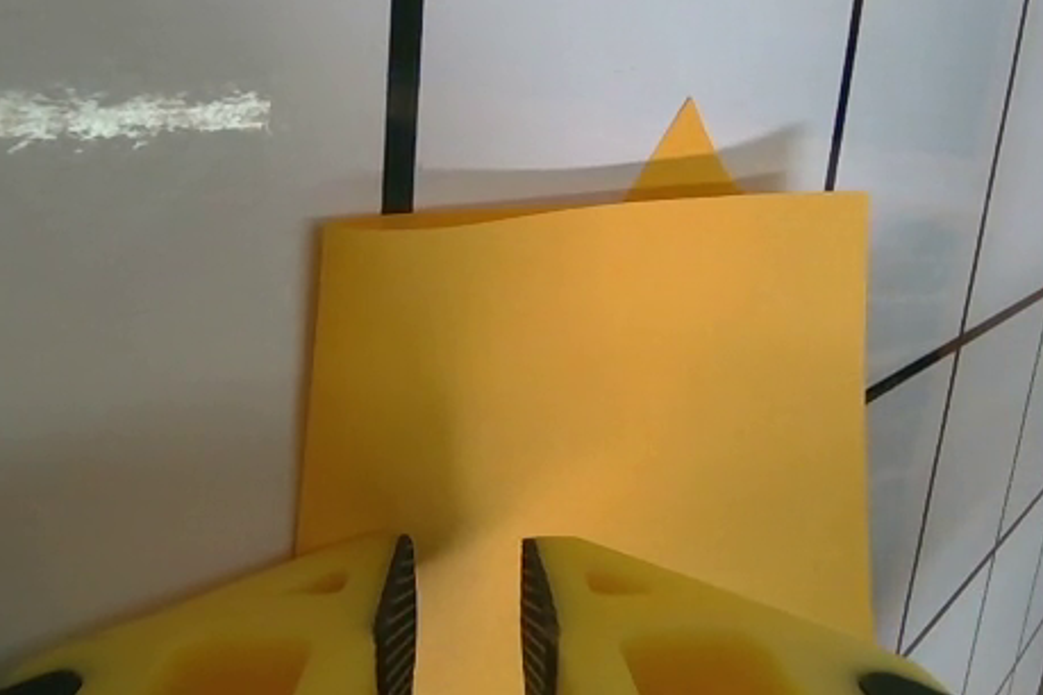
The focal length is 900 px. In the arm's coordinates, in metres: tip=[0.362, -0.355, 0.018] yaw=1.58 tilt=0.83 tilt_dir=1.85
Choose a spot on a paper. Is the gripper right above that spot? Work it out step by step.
Paper: pixel (623, 375)
Spot straight below the gripper: (437, 560)
Error right in the picture ≈ 0.032 m
Error up in the picture ≈ 0.012 m
Picture right, in the arm's axes = (cos(yaw), sin(yaw)) = (cos(1.58), sin(1.58)) = (-0.009, 1.000)
Picture up, in the arm's axes = (-sin(yaw), cos(yaw)) = (-1.000, -0.009)
Move = error right × picture right + error up × picture up = 0.032 × (-0.009, 1.000) + 0.012 × (-1.000, -0.009) = (-0.012, 0.032) m
Goal = tip + move = (0.362, -0.355) + (-0.012, 0.032) = (0.350, -0.323) m
Distance to move = √((-0.012)² + 0.032²) = 0.034 m
Lined up (within 0.02 m)? 0.034 ≥ 0.02, so no
